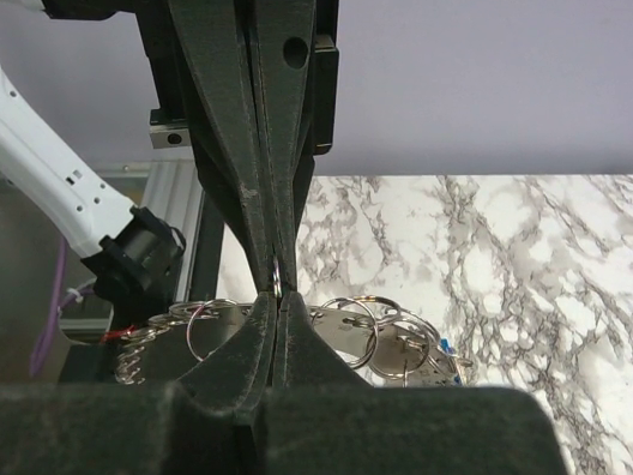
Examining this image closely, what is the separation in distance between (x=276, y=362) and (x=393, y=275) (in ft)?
1.798

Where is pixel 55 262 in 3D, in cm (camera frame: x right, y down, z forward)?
(-35.4, 3.3, 62.4)

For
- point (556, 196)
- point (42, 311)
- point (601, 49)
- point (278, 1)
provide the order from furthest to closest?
point (556, 196) > point (601, 49) > point (42, 311) > point (278, 1)

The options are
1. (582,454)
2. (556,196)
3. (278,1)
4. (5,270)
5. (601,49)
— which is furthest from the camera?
(556,196)

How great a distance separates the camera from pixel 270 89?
149mm

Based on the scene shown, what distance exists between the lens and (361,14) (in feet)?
2.007

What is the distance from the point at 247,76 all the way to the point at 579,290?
61.0 cm

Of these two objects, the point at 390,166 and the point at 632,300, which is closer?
the point at 632,300

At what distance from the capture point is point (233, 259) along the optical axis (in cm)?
63.9

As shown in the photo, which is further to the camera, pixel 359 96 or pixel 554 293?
pixel 359 96

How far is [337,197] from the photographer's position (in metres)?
0.728

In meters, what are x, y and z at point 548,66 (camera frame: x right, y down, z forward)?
(0.332, -0.244, 0.681)

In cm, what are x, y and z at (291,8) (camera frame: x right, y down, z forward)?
(-0.8, -7.0, 14.5)

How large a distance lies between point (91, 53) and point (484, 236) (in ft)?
1.980

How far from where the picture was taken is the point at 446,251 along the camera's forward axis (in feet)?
2.165

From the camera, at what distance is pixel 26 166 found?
411 millimetres

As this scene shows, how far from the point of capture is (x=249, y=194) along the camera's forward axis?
15.0 cm

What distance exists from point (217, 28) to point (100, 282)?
406 millimetres

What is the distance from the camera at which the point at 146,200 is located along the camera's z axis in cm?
70.9

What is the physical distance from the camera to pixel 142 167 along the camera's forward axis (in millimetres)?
758

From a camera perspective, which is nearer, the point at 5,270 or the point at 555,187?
the point at 5,270

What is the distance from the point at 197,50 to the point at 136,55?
0.567 metres

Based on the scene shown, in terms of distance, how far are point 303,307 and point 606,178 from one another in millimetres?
812
